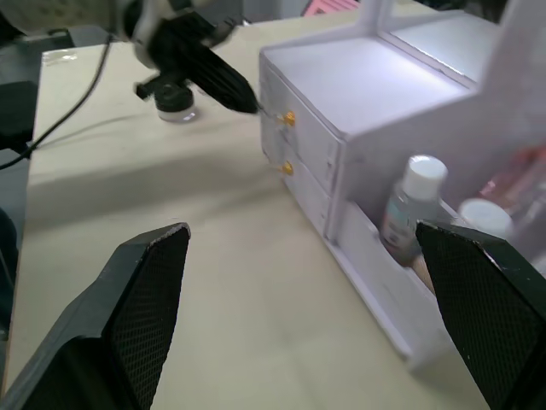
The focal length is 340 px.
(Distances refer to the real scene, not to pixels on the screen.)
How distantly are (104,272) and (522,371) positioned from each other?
3.20 inches

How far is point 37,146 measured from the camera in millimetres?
421

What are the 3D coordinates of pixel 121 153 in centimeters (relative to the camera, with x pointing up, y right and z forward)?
(6.1, -19.0, 40.9)

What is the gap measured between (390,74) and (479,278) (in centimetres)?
26.3

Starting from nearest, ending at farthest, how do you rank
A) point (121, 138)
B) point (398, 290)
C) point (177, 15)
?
1. point (398, 290)
2. point (177, 15)
3. point (121, 138)

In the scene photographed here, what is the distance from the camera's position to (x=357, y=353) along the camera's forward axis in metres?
0.24

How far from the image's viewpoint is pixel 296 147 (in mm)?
302

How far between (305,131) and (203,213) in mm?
132

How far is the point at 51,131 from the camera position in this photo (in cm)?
44.1

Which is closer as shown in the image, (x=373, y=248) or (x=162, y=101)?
(x=373, y=248)

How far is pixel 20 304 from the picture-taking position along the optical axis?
27.2 centimetres

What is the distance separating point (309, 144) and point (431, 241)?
192 mm

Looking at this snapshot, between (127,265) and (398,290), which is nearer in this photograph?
(127,265)

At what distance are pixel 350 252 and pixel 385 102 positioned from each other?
123 mm

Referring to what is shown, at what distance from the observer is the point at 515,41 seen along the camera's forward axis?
0.23 m

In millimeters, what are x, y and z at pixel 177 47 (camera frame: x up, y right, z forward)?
(131, -83, 279)

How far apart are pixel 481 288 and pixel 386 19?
36.9cm

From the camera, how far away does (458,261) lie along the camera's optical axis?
8.1 centimetres

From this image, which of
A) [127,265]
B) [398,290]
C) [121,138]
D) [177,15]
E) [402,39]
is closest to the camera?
[127,265]

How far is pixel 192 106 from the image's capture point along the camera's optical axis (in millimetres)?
464

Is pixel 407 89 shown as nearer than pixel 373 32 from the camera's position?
Yes

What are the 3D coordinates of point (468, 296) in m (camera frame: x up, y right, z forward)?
(-0.022, 0.044, 0.076)

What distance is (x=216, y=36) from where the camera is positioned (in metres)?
0.28
